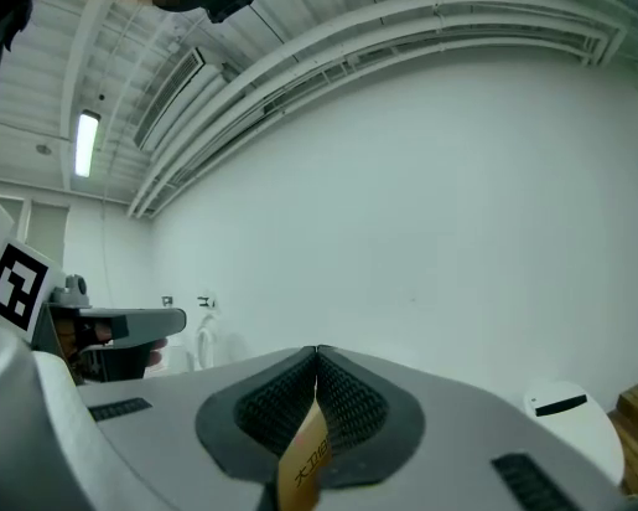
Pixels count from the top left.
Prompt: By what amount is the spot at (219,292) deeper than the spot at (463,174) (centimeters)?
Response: Just about 81 cm.

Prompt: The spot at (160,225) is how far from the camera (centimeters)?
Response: Somewhere near 259 cm.

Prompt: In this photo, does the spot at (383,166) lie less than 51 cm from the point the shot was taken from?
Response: No.

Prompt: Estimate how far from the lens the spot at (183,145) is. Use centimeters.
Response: Its depth is about 152 cm.

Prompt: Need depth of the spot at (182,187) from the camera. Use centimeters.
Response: About 205 cm from the camera.

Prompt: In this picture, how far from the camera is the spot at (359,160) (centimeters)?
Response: Approximately 107 cm.

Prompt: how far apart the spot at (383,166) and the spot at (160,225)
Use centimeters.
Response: Around 347 cm.

